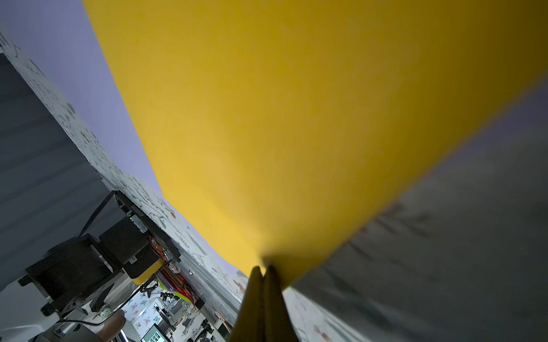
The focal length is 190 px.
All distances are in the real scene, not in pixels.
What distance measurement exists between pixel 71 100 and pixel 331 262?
0.261m

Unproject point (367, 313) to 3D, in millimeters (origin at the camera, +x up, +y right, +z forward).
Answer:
(-44, 33, 62)

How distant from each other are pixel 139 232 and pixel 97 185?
1.083ft

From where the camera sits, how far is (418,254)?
0.127 feet

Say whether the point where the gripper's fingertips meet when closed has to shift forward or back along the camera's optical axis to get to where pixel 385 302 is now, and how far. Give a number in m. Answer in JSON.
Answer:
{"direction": "back", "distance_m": 0.041}

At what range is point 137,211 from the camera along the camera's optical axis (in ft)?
1.115

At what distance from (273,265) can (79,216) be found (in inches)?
27.06

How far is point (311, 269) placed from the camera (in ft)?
0.227

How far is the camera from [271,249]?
0.080m

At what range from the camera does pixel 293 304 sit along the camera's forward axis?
102 millimetres

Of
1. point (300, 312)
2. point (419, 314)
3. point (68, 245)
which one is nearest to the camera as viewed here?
point (419, 314)

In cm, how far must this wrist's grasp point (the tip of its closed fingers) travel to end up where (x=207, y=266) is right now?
13.5

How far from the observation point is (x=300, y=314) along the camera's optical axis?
0.105 m

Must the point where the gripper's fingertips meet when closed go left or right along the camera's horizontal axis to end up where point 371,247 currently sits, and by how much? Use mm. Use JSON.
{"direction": "right", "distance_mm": 25}

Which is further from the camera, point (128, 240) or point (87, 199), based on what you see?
point (87, 199)

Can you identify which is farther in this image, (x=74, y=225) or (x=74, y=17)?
(x=74, y=225)

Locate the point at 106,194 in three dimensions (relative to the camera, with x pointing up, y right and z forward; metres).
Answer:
(-0.075, -0.473, 0.571)

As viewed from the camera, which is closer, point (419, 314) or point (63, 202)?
point (419, 314)

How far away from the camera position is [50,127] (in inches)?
17.15

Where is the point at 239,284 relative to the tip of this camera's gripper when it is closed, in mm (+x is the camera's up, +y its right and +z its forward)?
(-39, -22, 63)

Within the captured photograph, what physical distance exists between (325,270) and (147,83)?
87mm

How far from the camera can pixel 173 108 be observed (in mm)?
66

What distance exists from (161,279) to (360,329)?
2.501ft

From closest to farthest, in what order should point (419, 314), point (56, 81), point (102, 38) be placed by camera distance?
point (419, 314), point (102, 38), point (56, 81)

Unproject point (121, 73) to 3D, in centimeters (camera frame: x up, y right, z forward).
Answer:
(3.6, -6.0, 8.0)

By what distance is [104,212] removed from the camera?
0.576m

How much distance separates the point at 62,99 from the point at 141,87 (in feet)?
0.747
